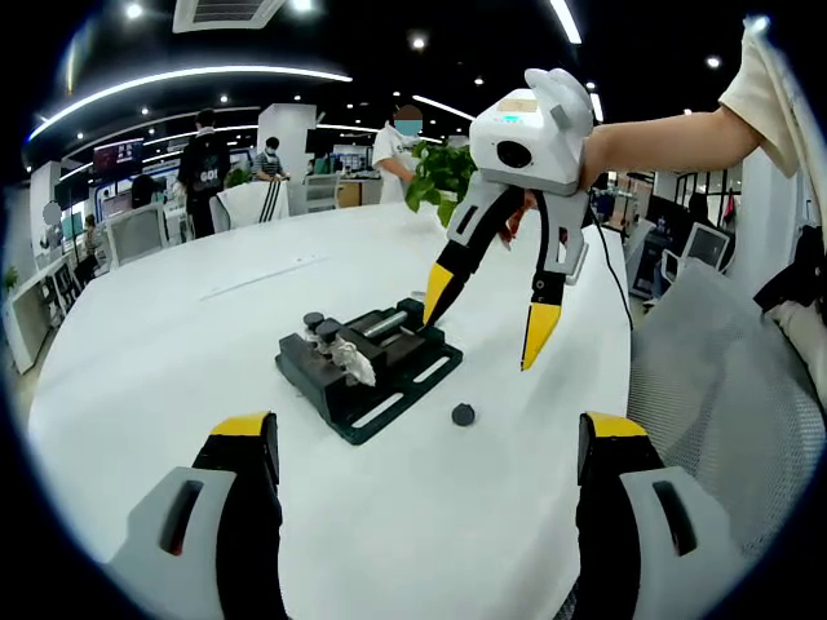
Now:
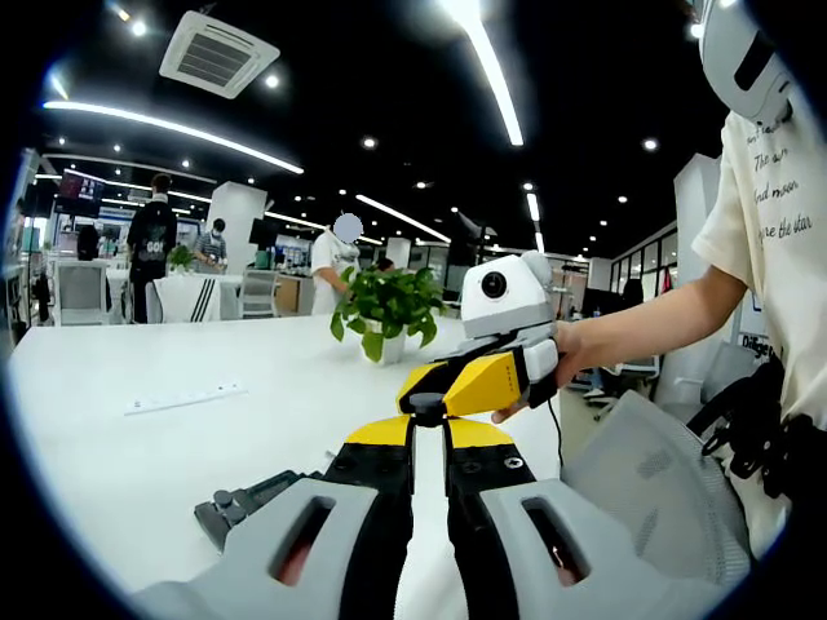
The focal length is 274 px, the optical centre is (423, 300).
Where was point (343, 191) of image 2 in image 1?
[397, 93]
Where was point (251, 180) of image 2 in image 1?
[297, 97]
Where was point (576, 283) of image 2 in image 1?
[642, 191]
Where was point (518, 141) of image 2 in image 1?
[574, 36]
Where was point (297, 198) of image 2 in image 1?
[349, 106]
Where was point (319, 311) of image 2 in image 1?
[387, 200]
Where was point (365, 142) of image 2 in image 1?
[413, 43]
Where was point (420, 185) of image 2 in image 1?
[478, 81]
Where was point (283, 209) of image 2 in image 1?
[336, 119]
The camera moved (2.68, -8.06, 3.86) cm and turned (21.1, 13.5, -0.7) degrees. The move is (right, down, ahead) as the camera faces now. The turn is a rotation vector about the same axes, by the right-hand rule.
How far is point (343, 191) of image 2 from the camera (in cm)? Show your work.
Same point in image 1: (397, 93)
Lens distortion: too large to triangulate
Depth by eye ≈ 485.2 cm
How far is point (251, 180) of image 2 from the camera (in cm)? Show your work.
Same point in image 1: (297, 97)
Lens distortion: too large to triangulate
Depth by eye ≈ 417.7 cm
